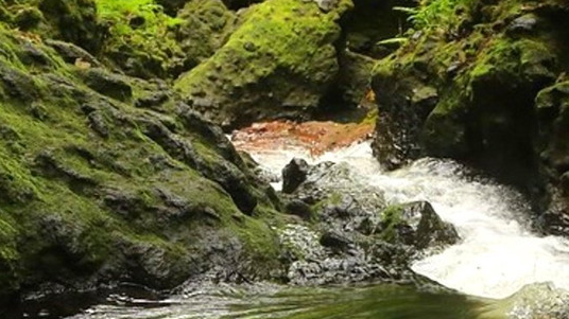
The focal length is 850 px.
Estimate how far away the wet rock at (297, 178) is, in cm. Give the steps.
Edges: (294, 158), (294, 192)
Real size ~ 22.6 cm
Apparent size = 192 - 158 = 34 px
Distance from the camera = focal length * real size / apparent size = 850 * 22.6 / 34 = 565.0 cm
